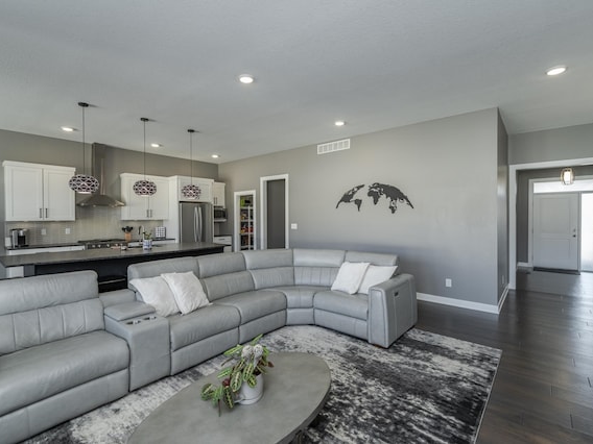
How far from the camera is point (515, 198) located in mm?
5734

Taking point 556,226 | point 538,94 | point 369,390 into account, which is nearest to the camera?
point 369,390

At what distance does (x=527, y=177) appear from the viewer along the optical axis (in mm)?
7825

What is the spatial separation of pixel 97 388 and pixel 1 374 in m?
0.57

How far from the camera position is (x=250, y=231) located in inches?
312

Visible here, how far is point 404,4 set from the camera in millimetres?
2196

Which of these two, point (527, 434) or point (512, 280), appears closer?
point (527, 434)

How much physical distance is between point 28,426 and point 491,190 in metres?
5.39

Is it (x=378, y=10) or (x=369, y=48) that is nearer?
(x=378, y=10)

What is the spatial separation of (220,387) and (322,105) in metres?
3.65

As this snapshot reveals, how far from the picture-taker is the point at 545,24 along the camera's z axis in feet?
8.00

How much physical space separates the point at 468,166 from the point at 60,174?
7023 millimetres

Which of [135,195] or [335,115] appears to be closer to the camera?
[335,115]

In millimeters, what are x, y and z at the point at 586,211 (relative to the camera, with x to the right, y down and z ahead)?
(7014, -263, 7462)

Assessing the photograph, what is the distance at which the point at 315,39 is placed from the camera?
8.55ft

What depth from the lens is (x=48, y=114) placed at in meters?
4.40

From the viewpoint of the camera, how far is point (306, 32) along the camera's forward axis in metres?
2.52

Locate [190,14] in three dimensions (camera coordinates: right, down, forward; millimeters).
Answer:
(-794, -1558, 2252)

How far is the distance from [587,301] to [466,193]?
2726 millimetres

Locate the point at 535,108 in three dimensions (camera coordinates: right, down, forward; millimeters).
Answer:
(3382, -1606, 4358)

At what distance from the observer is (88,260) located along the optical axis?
366 cm

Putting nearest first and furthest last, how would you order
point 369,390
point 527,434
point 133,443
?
1. point 133,443
2. point 527,434
3. point 369,390

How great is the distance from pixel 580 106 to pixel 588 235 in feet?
16.1
